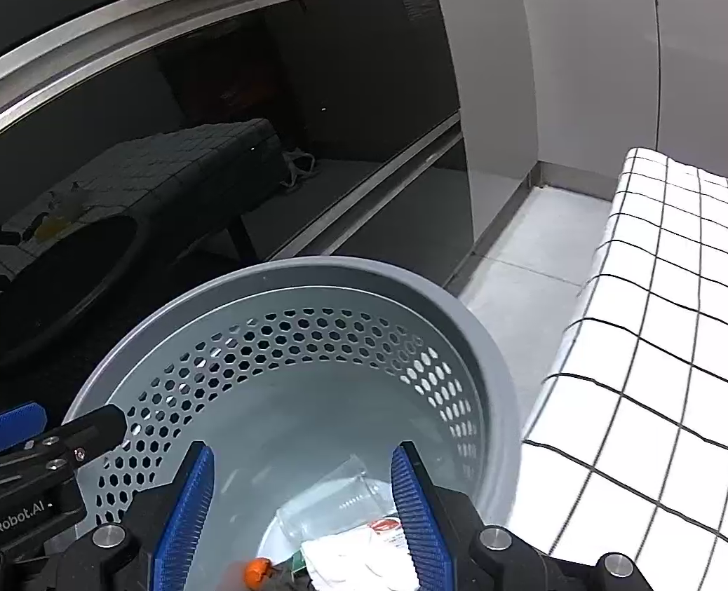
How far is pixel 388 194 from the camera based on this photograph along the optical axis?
0.585 meters

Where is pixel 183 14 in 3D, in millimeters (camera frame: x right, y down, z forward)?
(-138, -245, 284)

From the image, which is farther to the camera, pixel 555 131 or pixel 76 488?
pixel 555 131

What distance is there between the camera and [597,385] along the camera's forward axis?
200 mm

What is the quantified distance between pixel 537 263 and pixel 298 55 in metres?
0.740

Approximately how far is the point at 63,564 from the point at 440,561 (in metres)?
0.072

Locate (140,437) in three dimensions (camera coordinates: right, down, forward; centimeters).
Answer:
(-16.1, 10.1, 26.9)

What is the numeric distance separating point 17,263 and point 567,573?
0.352 metres

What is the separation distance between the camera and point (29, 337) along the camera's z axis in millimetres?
261

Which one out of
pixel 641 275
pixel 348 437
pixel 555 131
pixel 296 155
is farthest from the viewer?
pixel 555 131

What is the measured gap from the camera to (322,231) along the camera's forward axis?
493 mm

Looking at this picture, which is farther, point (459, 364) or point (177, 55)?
point (177, 55)

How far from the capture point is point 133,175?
0.299 meters

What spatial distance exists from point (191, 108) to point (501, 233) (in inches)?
34.25

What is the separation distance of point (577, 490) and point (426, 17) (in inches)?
25.29

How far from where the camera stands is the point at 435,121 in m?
0.641

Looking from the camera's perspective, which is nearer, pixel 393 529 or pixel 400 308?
pixel 400 308

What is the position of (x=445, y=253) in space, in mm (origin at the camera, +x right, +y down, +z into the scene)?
(150, -79, 781)

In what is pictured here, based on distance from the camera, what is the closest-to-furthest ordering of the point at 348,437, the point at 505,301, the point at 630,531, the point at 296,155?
the point at 630,531
the point at 348,437
the point at 296,155
the point at 505,301

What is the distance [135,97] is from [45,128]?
0.076m

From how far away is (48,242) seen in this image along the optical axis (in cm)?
25.7

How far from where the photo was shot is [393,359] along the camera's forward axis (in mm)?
300

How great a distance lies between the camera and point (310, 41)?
401mm
